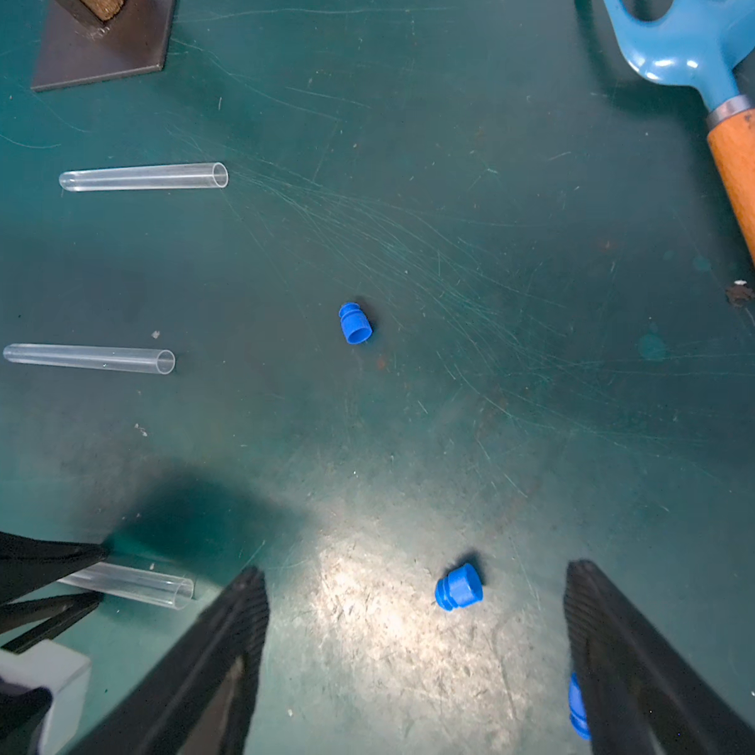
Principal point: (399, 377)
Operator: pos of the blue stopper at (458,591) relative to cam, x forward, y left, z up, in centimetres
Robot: (20.5, -2.6, -10.7)
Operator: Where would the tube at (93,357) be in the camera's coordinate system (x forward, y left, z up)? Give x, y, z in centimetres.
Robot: (30.3, 22.4, -0.3)
